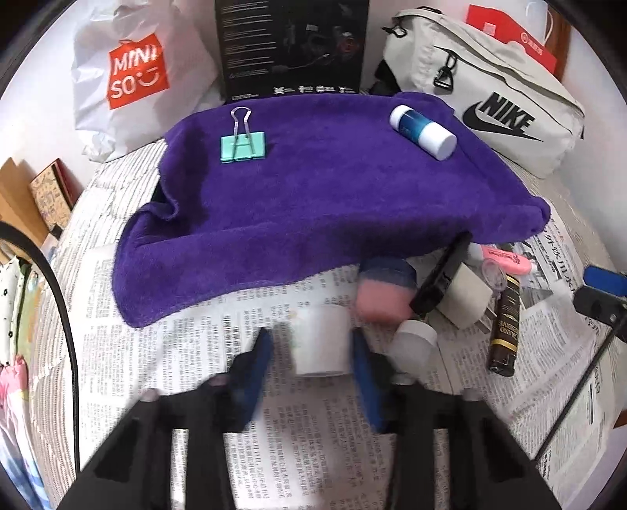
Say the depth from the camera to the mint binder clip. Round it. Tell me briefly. About 0.20 metres from the camera.
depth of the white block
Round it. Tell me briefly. 0.10 metres from the camera.
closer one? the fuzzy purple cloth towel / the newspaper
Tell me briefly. The newspaper sits closer.
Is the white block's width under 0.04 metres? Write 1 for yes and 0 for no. 1
